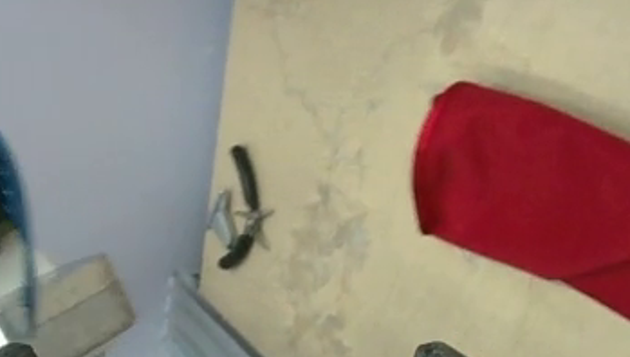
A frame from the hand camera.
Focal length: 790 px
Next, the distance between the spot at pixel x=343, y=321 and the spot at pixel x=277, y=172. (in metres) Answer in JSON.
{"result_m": 0.145}
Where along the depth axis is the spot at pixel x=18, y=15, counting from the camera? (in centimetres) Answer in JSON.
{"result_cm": 65.9}
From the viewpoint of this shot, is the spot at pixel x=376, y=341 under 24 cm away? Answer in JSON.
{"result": false}
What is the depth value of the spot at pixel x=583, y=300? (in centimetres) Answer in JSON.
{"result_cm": 40.7}
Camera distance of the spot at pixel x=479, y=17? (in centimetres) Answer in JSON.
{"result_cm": 46.9}
